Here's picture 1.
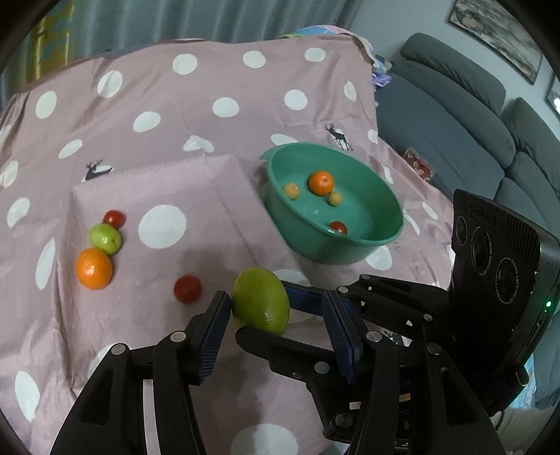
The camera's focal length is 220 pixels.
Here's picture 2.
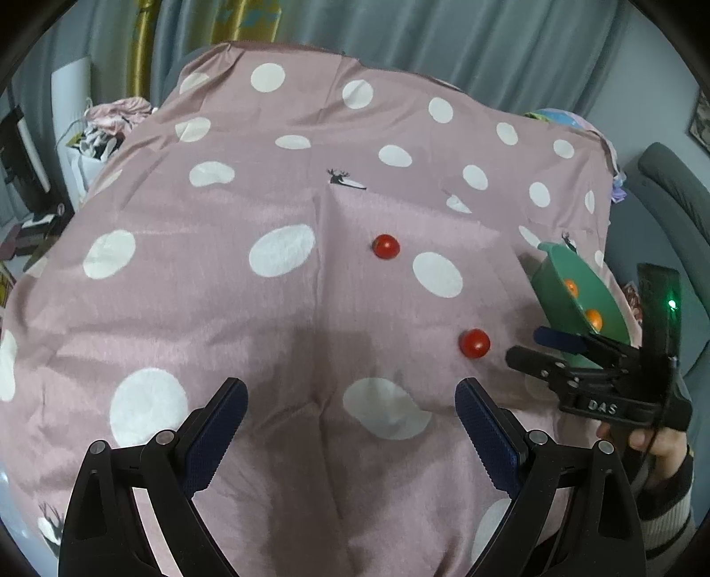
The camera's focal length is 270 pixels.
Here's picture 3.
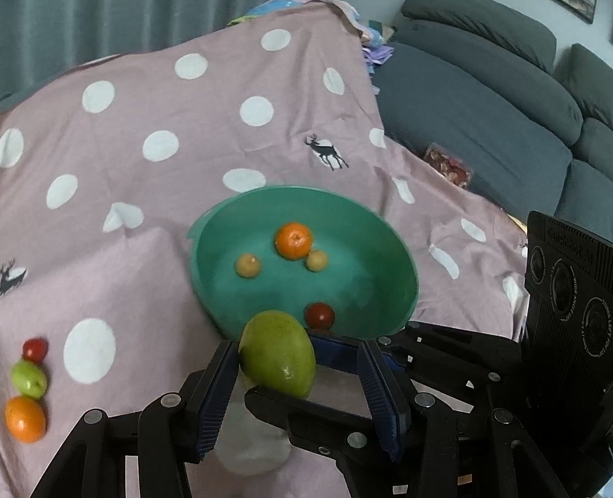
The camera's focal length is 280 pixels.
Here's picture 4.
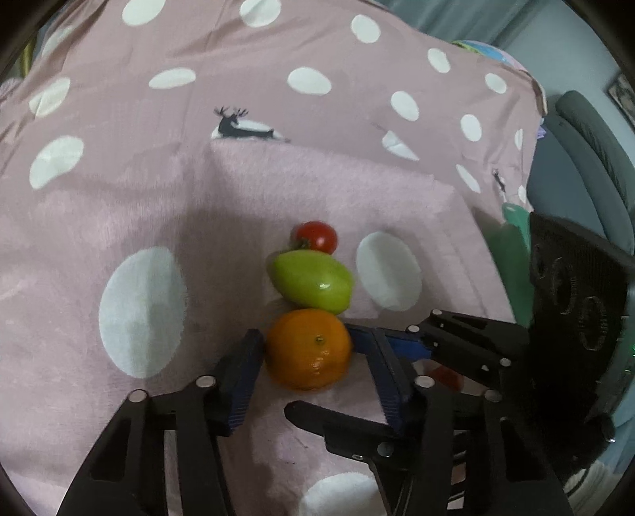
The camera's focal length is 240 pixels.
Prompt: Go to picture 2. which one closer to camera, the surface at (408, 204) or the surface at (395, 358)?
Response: the surface at (395, 358)

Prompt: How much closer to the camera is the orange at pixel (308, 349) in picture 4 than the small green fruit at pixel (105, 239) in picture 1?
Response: 3.4 inches

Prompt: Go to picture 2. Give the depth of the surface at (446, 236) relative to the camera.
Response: around 13.9 inches

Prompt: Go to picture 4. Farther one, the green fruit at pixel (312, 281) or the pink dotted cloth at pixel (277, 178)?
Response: the pink dotted cloth

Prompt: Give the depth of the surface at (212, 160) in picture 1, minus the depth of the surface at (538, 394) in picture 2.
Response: 3.4 inches

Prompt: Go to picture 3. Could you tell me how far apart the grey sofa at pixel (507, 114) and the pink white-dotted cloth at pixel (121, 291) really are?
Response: around 36.9 inches

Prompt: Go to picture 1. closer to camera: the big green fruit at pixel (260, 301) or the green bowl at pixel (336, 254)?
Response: the big green fruit

